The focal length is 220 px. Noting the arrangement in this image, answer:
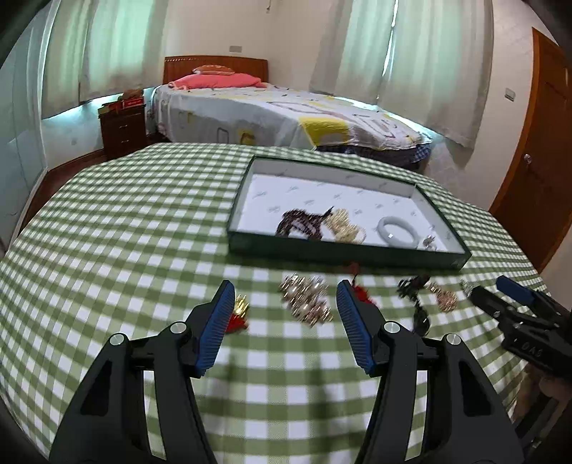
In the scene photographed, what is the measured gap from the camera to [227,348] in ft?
0.494

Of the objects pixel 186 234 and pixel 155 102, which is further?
pixel 155 102

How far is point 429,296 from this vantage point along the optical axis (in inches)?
8.43

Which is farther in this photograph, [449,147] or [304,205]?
[449,147]

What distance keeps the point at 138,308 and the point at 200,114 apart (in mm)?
1062

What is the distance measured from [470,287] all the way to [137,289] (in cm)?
40.8

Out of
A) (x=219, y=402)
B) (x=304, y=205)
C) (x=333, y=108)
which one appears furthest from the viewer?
(x=333, y=108)

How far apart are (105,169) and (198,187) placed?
27.6 cm

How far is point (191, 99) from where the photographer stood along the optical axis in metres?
1.011

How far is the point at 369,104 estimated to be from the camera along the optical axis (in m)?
1.621

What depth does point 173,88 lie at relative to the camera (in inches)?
59.66

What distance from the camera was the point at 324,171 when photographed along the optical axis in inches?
15.15

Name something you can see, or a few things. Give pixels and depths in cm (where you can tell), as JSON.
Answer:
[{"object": "red tassel", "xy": [359, 294]}, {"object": "checked cloth", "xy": [143, 214], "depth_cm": 25.8}]

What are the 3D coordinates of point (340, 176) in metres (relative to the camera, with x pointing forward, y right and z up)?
(0.389, 0.099, 0.100)

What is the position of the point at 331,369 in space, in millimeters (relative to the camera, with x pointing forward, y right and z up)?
(146, 36, -111)

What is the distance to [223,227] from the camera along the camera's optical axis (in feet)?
0.863

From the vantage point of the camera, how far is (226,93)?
125.1 centimetres

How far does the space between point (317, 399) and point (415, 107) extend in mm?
1886
